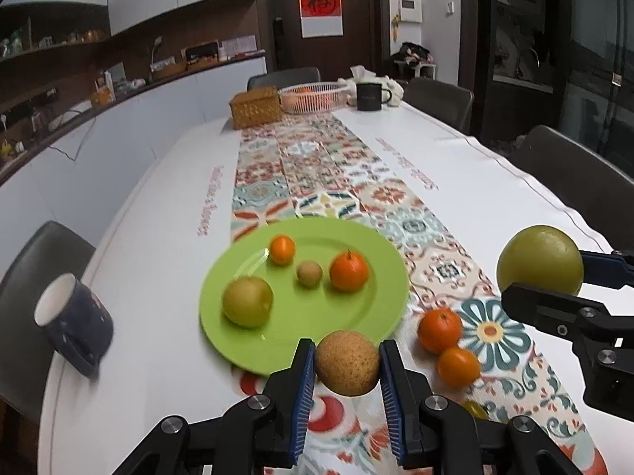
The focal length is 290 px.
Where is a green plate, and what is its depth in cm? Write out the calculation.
Pixel: (301, 312)
Edge pixels: (200, 319), (403, 261)
Span in pixels = √((403 - 200)² + (319 - 261)²) = 211 px
Physical span ≈ 21.9 cm
Distance from the camera = focal length × physical span / span in pixels = 290 × 21.9 / 211 = 30.1 cm
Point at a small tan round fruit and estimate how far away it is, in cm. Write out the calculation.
Pixel: (346, 357)
Edge pixels: (347, 330), (347, 396)
Span in pixels = 396 - 330 = 66 px
Physical span ≈ 2.6 cm
Distance from the camera = focal length × physical span / span in pixels = 290 × 2.6 / 66 = 11.4 cm
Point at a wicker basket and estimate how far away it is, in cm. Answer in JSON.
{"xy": [256, 106], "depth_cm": 77.3}
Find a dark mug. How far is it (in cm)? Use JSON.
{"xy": [369, 91], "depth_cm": 81.4}
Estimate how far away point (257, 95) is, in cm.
80.3
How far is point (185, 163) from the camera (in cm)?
64.5
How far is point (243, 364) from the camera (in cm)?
22.9
